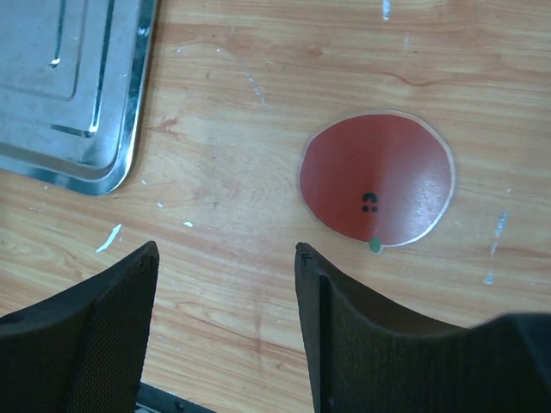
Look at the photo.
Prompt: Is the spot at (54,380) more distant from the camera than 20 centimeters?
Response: no

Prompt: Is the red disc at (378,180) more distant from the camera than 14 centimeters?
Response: yes

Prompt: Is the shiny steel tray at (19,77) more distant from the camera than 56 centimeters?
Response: no

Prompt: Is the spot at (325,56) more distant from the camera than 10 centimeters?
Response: yes

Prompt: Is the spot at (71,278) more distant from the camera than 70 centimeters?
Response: no

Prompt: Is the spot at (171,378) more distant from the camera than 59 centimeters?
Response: no

